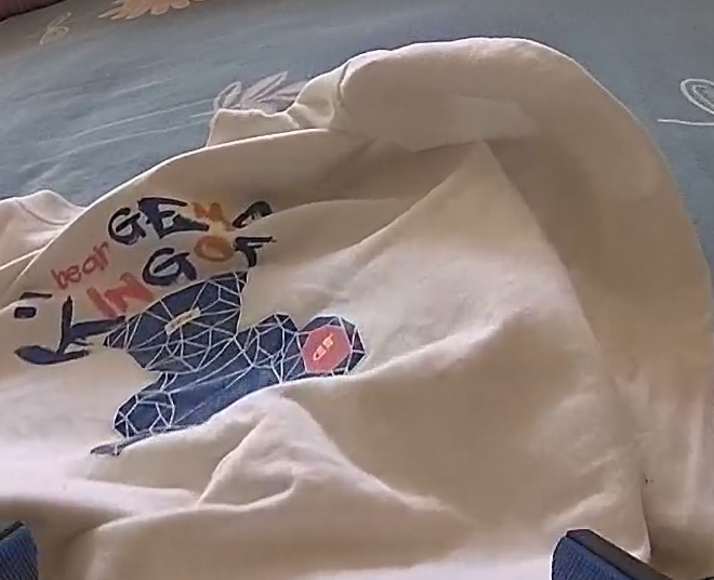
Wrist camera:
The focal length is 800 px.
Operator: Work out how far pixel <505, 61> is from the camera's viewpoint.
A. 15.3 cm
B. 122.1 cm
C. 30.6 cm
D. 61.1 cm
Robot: C
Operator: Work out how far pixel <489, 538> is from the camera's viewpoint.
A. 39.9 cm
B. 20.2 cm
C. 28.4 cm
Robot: B
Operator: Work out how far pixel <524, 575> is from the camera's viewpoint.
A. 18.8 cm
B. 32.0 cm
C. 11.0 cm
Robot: A
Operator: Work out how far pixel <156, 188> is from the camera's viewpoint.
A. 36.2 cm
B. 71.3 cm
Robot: A
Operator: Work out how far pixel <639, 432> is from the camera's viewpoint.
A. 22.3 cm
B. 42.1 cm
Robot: A
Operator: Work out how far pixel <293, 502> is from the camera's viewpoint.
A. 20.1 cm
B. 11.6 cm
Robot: A
